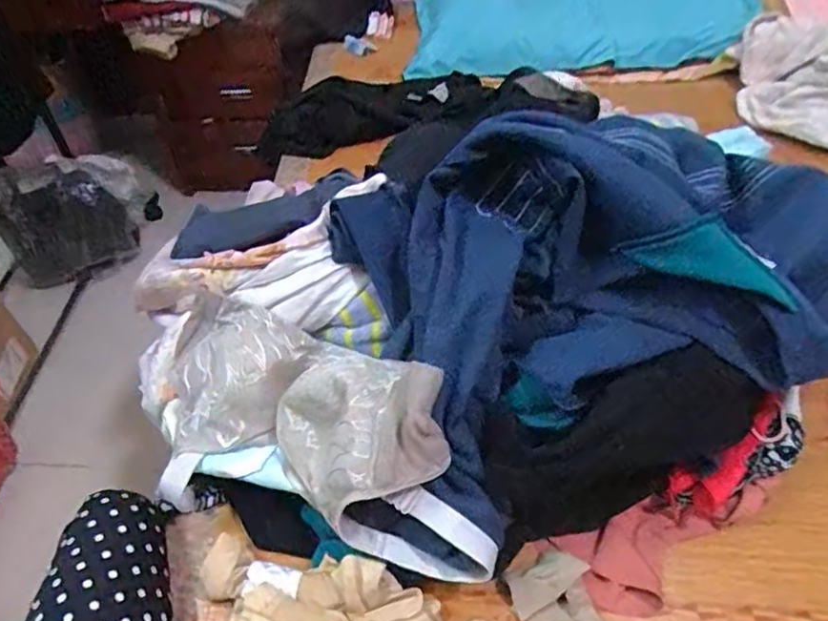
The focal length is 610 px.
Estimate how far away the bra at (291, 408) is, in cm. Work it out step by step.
Opposite edges: (151, 385), (449, 448)
Actual size ≈ 30.8 cm
Size in pixels = √((449 − 151)² + (448 − 385)²) = 305 px
Distance from the camera = focal length × actual size / size in pixels = 610 × 30.8 / 305 = 61.6 cm
